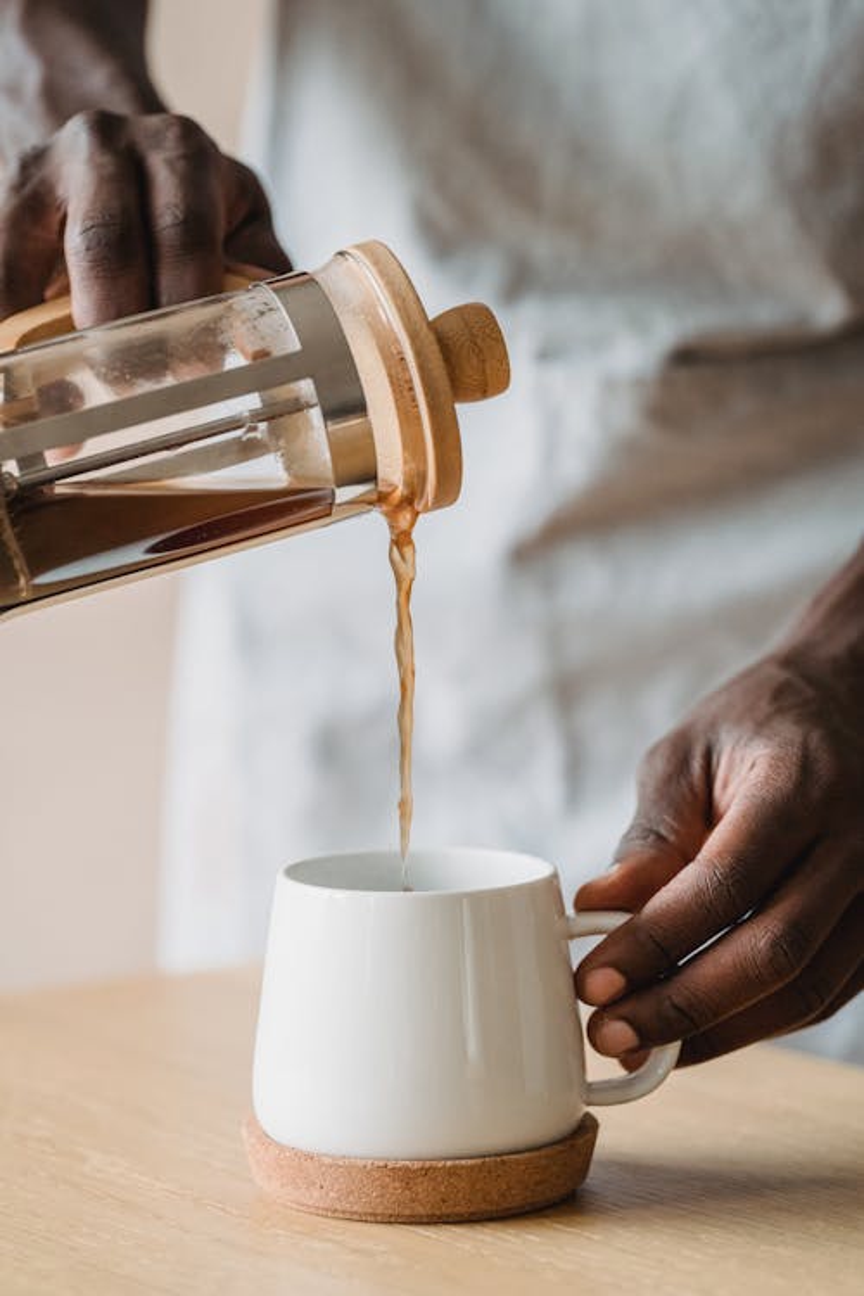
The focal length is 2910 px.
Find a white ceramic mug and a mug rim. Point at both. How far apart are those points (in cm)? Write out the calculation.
White ceramic mug: at (427, 1008), depth ~ 82.2 cm
Mug rim: at (417, 895), depth ~ 82.3 cm
Difference in the image plane ~ 3.2 cm
Depth difference = 82.3 - 82.2 = 0.1 cm
Distance = sqrt(difference in the image plane**2 + depth difference**2) = sqrt(3.2**2 + 0.1**2) = 3.2 cm
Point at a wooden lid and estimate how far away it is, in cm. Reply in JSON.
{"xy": [412, 370], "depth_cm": 80.3}
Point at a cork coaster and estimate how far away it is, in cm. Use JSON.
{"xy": [420, 1181], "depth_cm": 82.4}
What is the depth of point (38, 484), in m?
0.802
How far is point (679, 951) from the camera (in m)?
0.863
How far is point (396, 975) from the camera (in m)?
0.822
